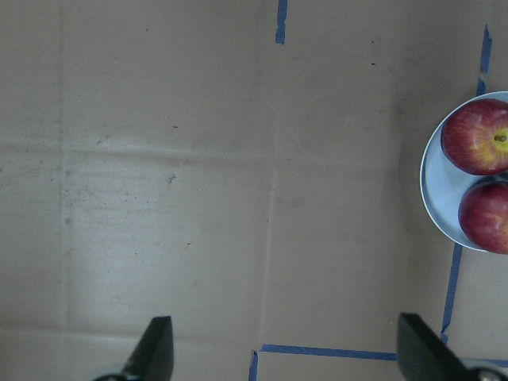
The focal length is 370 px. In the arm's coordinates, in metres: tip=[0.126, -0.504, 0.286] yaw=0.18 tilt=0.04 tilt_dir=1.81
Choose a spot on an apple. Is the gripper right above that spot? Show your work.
Apple: at (475, 131)
Spot straight below the gripper: (268, 223)
Error right in the picture ≈ 0.204 m
Error up in the picture ≈ 0.098 m
Picture right, in the arm's axes = (cos(yaw), sin(yaw)) = (cos(0.18), sin(0.18)) = (0.984, 0.179)
Picture up, in the arm's axes = (-sin(yaw), cos(yaw)) = (-0.179, 0.984)
Move = error right × picture right + error up × picture up = 0.204 × (0.984, 0.179) + 0.098 × (-0.179, 0.984) = (0.183, 0.133) m
Target = tip + move = (0.126, -0.504) + (0.183, 0.133) = (0.309, -0.371) m
Length of the move = √(0.183² + 0.133²) = 0.226 m
Lined up (within 0.02 m)? 0.226 ≥ 0.02, so no
